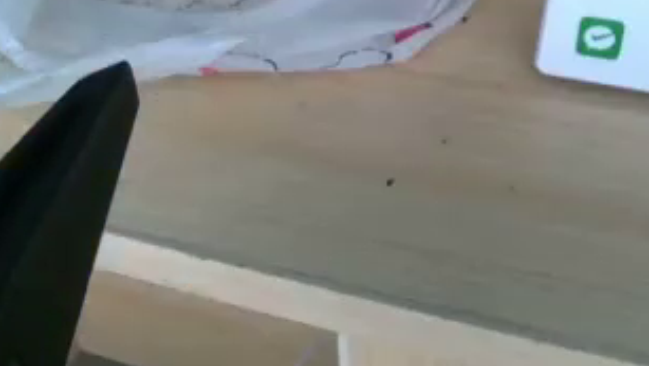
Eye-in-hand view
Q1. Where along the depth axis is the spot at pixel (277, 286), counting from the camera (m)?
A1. 0.232 meters

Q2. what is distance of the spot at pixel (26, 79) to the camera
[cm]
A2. 27.7 centimeters

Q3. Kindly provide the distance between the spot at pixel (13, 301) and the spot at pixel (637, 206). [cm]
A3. 22.5 centimeters

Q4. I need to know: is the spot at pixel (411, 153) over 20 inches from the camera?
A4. no

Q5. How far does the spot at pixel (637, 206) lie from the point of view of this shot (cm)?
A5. 24.6 centimeters

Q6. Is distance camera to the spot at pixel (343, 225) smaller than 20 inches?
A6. yes

